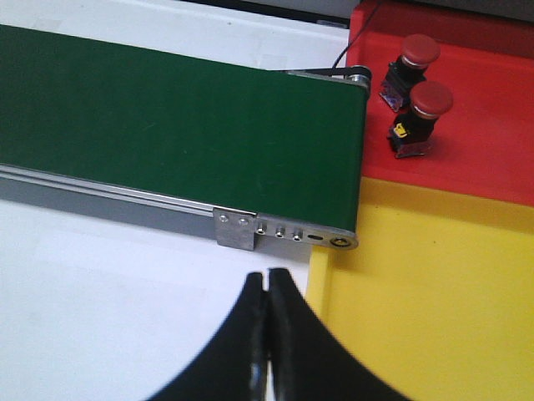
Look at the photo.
Question: Which way should the red button @ (x=420, y=48) be pushed to move it toward the nearest side edge of the photo, right or left?
Answer: right

Question: With the camera held level facing south, which way from centre lies the red plastic tray @ (x=481, y=154), west or east?
Answer: west

